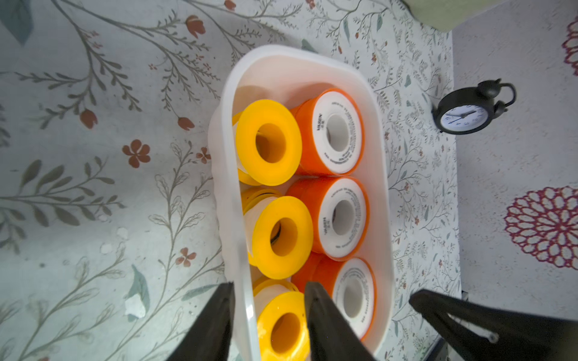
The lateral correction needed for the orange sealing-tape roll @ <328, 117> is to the right.
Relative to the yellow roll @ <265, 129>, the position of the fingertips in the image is lower.
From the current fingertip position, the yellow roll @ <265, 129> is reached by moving 0in left, 2in up and 3in forward.
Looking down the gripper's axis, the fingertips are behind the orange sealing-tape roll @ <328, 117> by 4in.
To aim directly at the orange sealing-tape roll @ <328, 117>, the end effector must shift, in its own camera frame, up.
